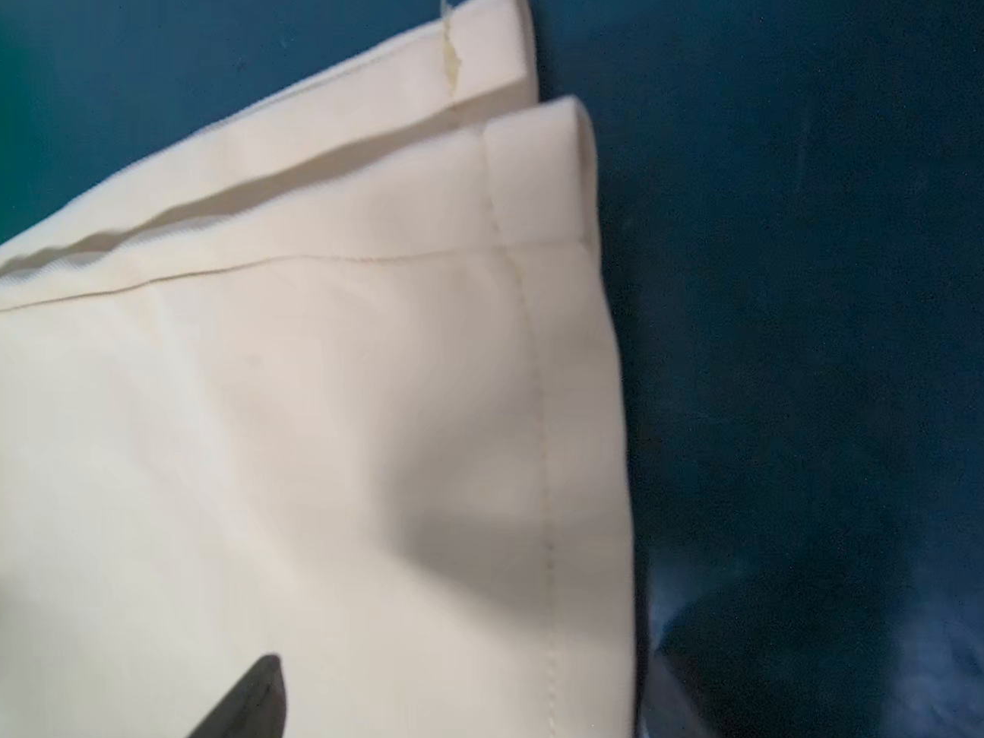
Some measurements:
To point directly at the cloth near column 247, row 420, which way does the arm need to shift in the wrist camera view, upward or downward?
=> up
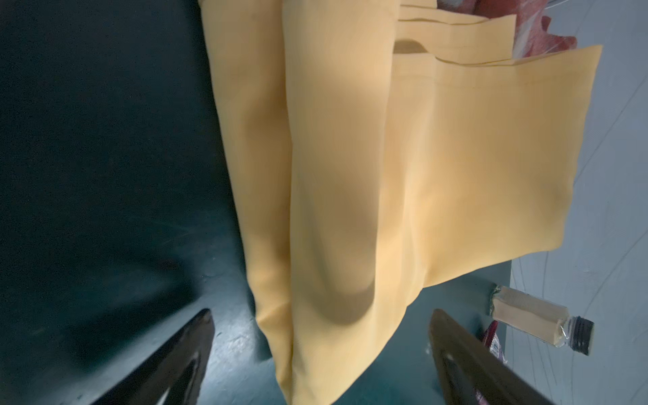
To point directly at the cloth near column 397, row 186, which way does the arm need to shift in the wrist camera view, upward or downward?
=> up
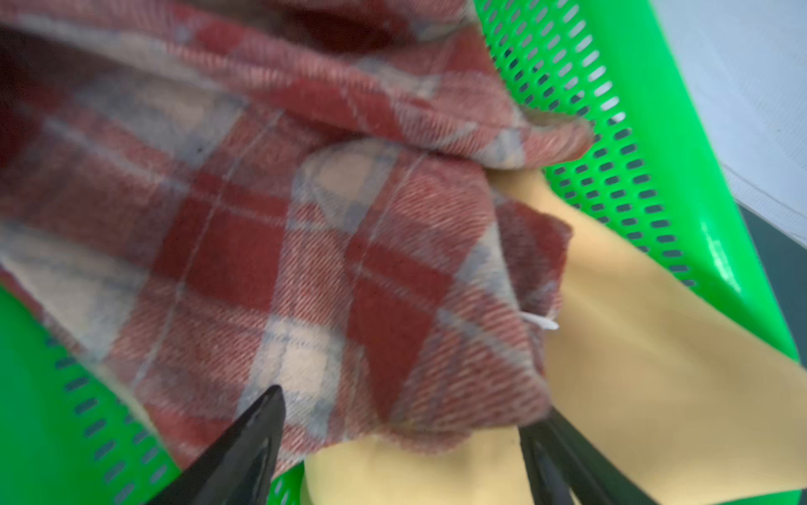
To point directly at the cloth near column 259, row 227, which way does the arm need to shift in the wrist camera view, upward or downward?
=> up
